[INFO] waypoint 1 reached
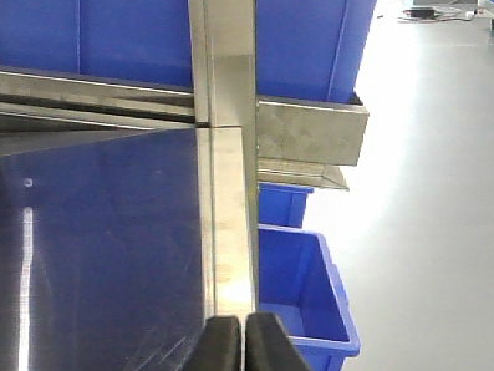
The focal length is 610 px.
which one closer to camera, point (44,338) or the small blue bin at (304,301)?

point (44,338)

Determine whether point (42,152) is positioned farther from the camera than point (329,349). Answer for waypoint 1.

No

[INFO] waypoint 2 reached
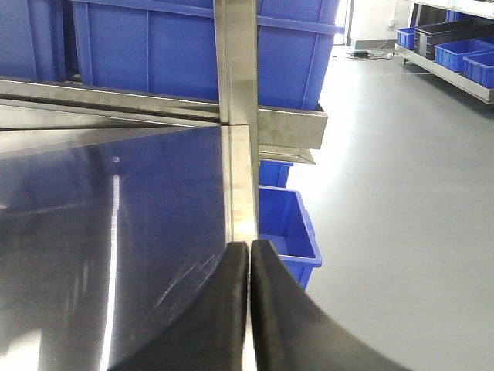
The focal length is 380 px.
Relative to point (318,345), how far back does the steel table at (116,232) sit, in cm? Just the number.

32.4

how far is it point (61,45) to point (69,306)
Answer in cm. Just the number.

56.5

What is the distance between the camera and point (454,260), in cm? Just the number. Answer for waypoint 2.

148.9

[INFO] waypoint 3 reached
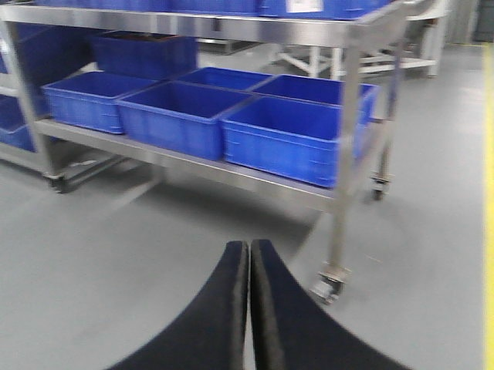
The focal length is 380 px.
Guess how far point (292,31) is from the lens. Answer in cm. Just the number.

93.9

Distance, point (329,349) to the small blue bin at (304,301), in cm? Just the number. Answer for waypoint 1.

27.3

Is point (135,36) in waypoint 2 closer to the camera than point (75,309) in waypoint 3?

Yes

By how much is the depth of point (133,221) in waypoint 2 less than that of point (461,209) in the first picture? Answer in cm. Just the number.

170.9

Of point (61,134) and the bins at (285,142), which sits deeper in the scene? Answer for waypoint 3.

point (61,134)

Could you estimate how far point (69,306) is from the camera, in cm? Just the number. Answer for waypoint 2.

29.7

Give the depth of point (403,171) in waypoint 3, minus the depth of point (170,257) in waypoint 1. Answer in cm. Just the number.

167.6

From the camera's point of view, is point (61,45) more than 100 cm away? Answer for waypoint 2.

No

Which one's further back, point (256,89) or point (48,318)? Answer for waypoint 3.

point (256,89)

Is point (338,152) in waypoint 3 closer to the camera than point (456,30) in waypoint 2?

Yes

